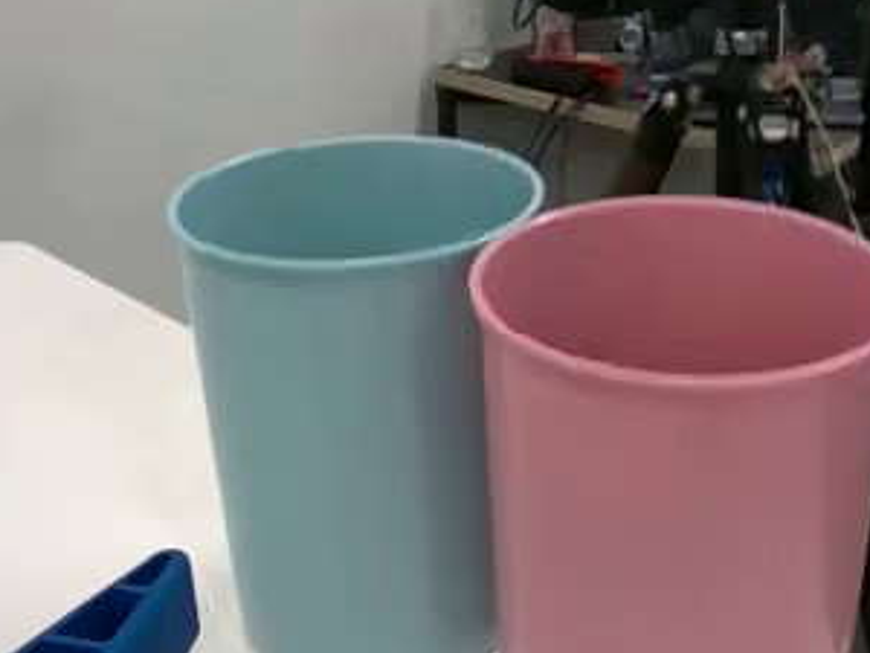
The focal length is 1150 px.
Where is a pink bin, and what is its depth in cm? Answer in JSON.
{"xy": [682, 457], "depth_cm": 36.9}
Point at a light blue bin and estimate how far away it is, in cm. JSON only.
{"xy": [334, 335], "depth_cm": 45.0}
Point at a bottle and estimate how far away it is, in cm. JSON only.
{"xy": [477, 50], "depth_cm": 211.4}
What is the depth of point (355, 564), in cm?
49.9
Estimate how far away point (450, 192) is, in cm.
57.9
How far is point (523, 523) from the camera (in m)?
0.42
